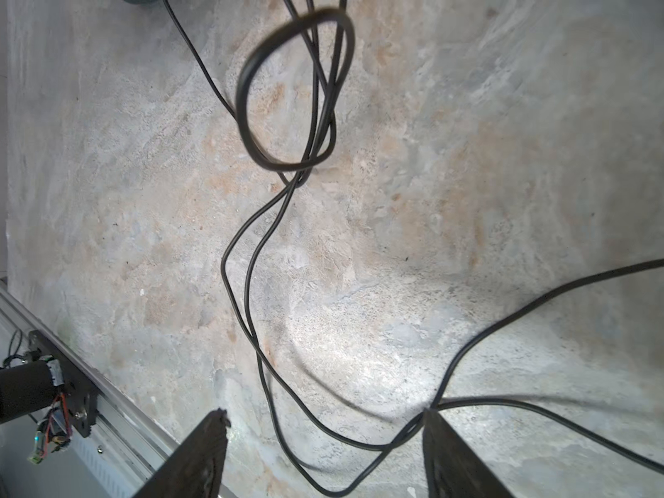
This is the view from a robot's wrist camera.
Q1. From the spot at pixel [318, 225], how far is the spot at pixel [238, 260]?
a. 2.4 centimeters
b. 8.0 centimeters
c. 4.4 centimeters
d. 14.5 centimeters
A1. b.

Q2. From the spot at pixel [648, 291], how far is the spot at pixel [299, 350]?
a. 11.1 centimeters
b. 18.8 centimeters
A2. b.

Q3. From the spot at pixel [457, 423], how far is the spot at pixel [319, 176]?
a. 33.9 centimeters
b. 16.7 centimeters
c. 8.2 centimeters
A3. b.

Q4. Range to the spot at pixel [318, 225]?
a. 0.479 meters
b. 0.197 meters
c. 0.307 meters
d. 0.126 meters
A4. b.

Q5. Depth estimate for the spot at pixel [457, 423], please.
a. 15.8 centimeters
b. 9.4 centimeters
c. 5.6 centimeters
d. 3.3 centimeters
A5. a.

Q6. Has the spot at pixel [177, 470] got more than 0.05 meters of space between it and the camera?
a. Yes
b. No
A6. a.

